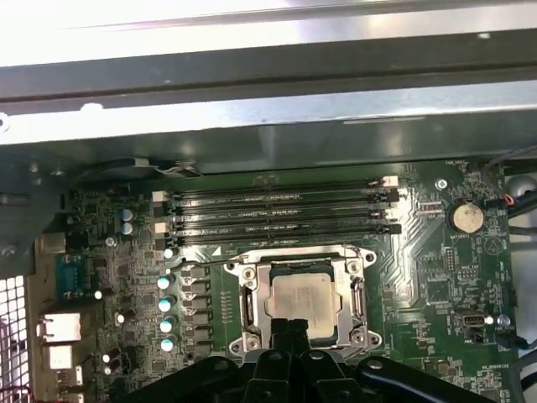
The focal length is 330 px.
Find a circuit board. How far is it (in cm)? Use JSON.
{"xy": [439, 276], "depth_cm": 22.4}
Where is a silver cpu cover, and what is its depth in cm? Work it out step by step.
Position in the image: (312, 283)
Endpoints: (240, 306), (364, 299)
Size in pixels = √((364 − 240)² + (306 − 299)²) = 124 px
Real size ≈ 8.2 cm
Distance from the camera = focal length × real size ÷ size in pixels = 330 × 8.2 ÷ 124 = 21.8 cm
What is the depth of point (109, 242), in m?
0.23
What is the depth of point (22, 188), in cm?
15.7
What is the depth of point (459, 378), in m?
0.22
